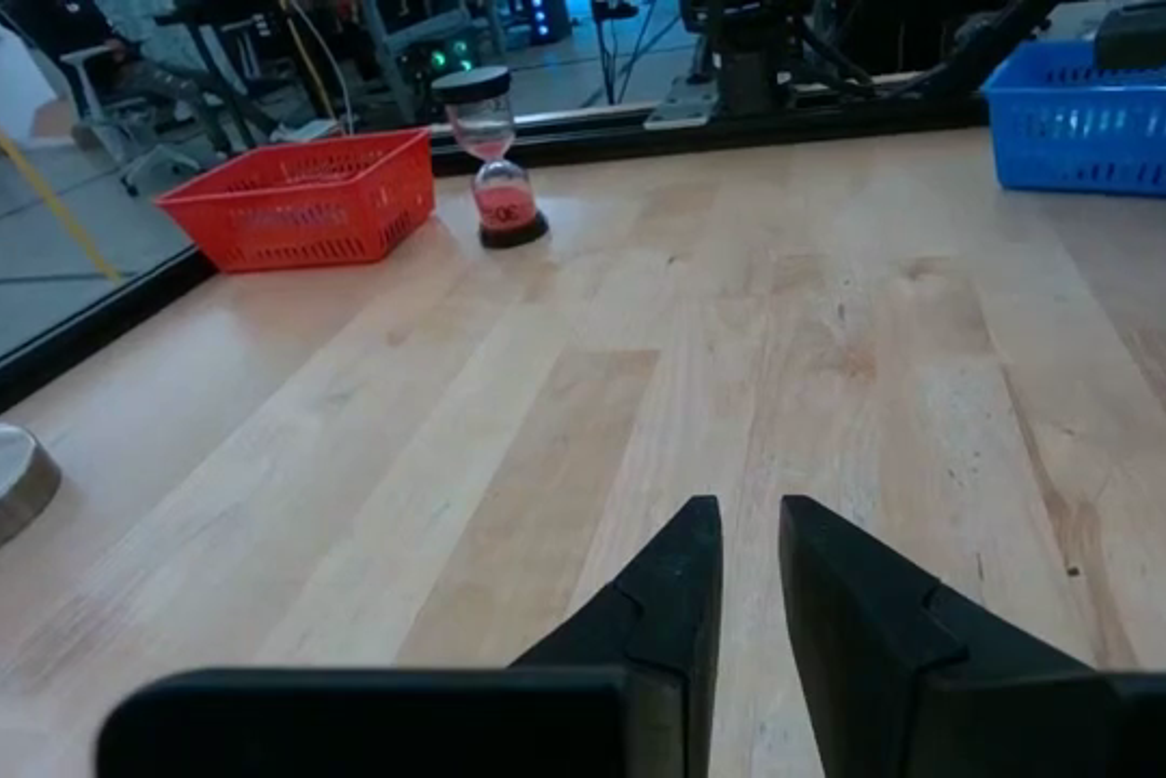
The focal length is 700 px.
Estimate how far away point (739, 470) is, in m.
0.243
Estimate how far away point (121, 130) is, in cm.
371.7
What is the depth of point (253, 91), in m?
3.677
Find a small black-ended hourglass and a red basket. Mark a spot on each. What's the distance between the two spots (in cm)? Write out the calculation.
Small black-ended hourglass: pixel (473, 89), depth ≈ 39.5 cm
Red basket: pixel (316, 204), depth ≈ 43.3 cm
Difference across the image ≈ 12.2 cm
Depth difference = 43.3 - 39.5 = 3.8 cm
Distance = √(difference across the image² + depth difference²) = √(12.2² + 3.8²) = 12.8 cm
